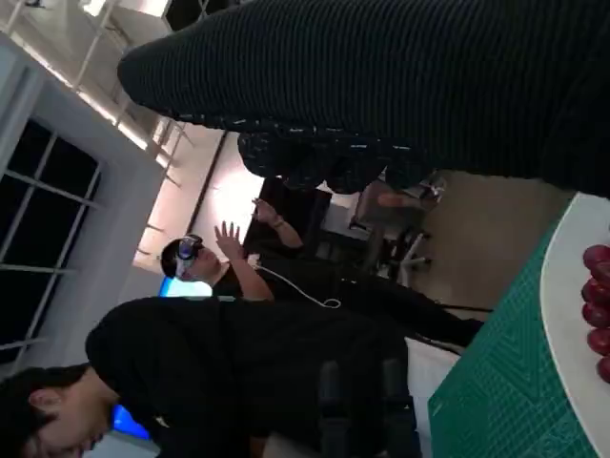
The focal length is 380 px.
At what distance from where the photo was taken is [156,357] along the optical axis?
2.057 feet

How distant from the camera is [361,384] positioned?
2.119 ft

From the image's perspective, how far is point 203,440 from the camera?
1.845 ft

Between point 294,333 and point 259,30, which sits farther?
point 294,333

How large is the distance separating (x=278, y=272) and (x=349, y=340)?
1.926 ft

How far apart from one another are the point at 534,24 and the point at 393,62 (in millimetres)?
19

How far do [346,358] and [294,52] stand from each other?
0.661 m

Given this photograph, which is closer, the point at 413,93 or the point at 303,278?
the point at 413,93

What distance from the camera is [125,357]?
643 mm

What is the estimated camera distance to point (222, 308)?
2.377 feet

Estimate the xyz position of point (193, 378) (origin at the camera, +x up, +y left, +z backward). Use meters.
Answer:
(-0.238, 0.174, -0.604)

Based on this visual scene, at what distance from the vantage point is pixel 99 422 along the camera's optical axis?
0.695 m

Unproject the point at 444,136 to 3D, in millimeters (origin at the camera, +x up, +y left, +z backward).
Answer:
(14, -22, -60)

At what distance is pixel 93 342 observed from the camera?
0.675 metres

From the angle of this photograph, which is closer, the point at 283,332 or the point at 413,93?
the point at 413,93

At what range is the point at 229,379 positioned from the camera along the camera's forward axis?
62.7 centimetres

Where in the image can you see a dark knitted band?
[381, 86]

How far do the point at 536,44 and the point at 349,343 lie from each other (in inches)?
26.96
